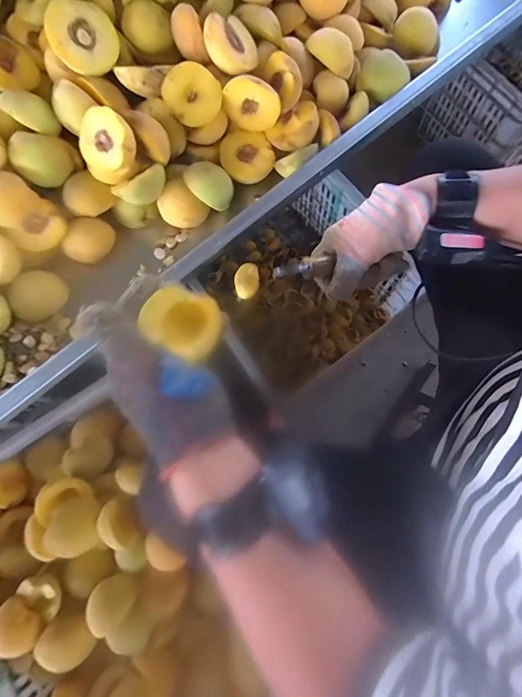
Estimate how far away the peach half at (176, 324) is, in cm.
29.4
